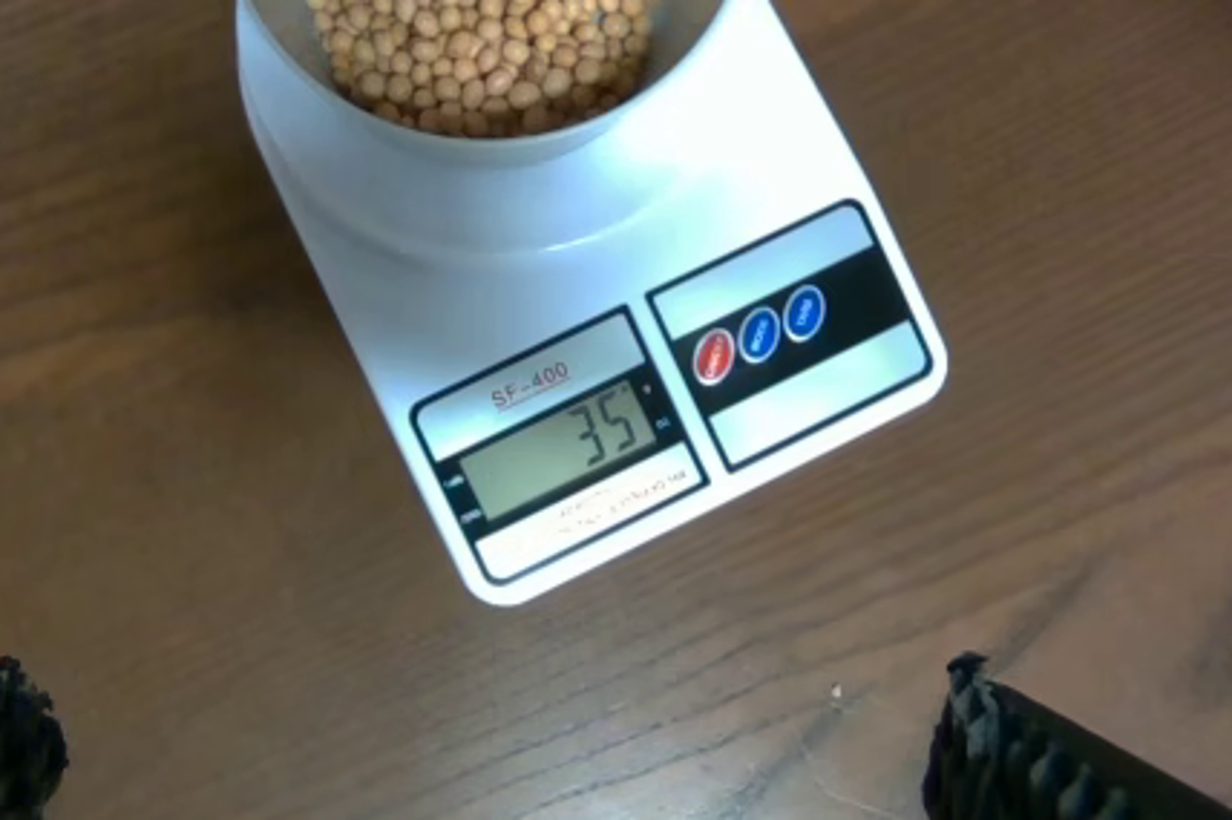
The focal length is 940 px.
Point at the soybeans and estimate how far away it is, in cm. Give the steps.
Position in the image: (490, 1)
Endpoints: (312, 11), (651, 11)
Span in the image = 651 - 312 = 339 px
Real span: about 8.9 cm
Depth = focal length * real span / span in the image = 940 * 8.9 / 339 = 24.7 cm
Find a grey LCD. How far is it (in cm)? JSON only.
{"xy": [574, 433], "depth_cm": 25.8}
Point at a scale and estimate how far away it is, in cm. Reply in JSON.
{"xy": [392, 317], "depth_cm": 25.6}
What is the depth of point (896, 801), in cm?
26.2
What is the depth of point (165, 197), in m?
0.28
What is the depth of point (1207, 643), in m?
0.27
